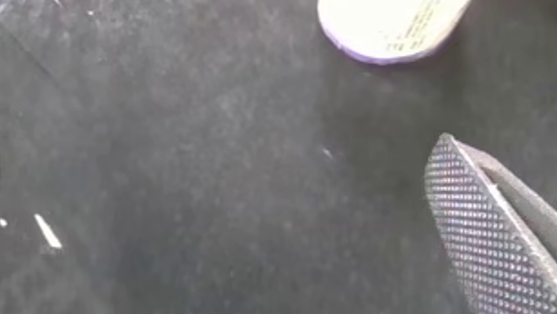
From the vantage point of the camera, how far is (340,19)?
0.277 m

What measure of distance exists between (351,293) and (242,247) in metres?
0.050

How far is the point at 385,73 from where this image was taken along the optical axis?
292 mm

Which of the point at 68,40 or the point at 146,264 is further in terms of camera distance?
the point at 68,40

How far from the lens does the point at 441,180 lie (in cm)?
13.7

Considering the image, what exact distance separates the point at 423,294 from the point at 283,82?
0.114 metres

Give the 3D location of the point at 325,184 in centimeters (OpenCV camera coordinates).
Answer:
(2.0, 1.2, 27.5)

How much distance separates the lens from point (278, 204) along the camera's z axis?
27.1cm

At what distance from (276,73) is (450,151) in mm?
165

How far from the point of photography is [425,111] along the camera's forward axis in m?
0.286

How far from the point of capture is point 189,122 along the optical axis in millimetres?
282

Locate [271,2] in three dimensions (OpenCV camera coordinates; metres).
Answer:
(-0.005, -0.077, 0.302)

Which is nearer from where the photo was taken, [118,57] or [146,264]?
[146,264]

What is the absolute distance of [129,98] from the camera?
28.5cm

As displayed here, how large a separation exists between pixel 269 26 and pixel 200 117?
2.27 inches

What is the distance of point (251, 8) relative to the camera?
301 mm

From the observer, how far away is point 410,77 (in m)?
0.292

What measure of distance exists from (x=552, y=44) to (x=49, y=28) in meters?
0.243

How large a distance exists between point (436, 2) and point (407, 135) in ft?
0.205

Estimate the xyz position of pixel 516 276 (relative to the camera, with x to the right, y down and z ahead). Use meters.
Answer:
(0.039, 0.020, 0.107)
